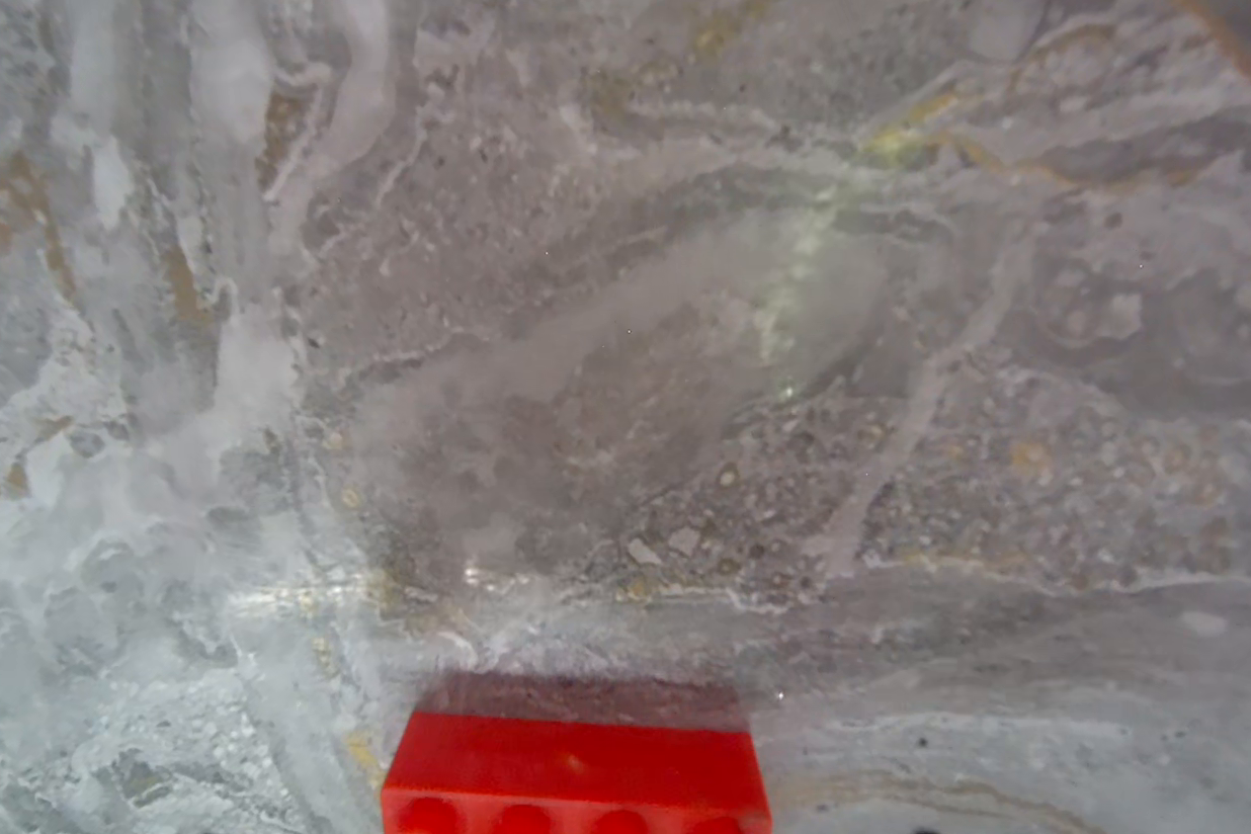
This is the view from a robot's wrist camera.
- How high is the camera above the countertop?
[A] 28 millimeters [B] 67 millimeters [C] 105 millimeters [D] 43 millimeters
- [C]
